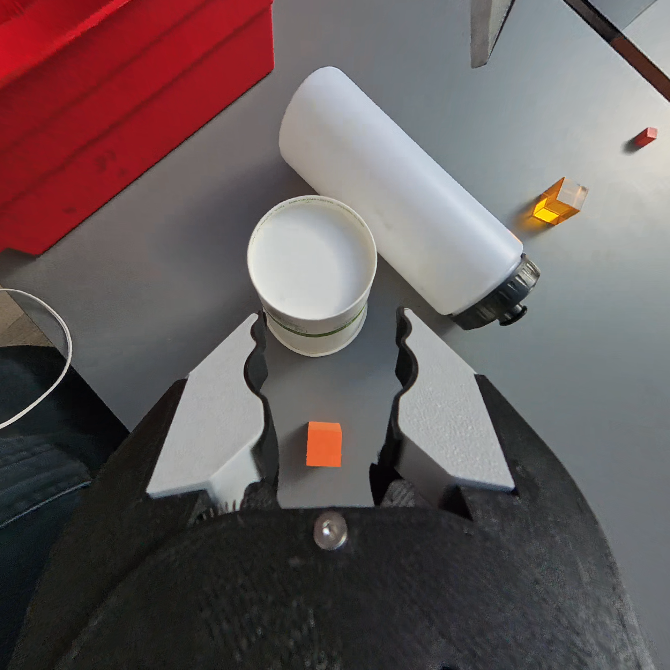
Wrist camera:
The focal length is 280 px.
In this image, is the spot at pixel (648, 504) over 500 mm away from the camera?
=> No
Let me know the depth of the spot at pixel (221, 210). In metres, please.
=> Around 0.246 m
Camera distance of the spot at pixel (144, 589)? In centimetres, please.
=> Around 4.3 cm
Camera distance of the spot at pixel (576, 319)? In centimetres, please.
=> Around 25.2 cm
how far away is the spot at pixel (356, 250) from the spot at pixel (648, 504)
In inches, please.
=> Around 12.9 in
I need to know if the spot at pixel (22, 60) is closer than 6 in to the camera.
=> No
